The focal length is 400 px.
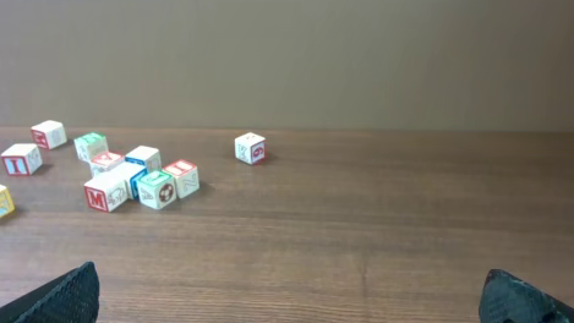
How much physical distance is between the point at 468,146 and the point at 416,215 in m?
0.215

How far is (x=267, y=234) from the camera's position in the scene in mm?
406

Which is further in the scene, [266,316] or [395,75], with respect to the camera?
[395,75]

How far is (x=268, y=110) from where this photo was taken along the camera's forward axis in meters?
0.633

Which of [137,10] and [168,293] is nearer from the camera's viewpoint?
[168,293]

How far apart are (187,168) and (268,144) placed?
154 mm

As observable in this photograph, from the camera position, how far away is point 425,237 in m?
0.401

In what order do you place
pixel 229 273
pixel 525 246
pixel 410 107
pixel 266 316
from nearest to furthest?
pixel 266 316
pixel 229 273
pixel 525 246
pixel 410 107

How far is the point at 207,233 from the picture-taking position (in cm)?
40.7

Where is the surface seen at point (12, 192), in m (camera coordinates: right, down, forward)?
(-0.324, 0.037, 0.471)

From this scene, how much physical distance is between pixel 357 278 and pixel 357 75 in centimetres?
34.5

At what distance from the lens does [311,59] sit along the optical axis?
0.592 m

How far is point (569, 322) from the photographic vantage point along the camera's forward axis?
0.068 meters

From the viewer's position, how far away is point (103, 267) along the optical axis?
0.363 meters

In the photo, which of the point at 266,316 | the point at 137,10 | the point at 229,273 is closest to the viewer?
the point at 266,316

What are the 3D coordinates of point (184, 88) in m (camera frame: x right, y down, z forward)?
(-0.160, -0.114, 0.617)

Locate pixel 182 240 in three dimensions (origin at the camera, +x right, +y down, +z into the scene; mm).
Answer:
(-103, 78, 398)

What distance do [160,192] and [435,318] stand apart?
0.976 feet

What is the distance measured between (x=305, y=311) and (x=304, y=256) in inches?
2.52

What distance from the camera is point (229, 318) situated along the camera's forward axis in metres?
0.315

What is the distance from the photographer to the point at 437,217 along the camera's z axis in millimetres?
432

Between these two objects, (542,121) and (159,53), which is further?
(542,121)

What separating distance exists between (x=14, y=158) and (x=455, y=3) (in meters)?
0.625
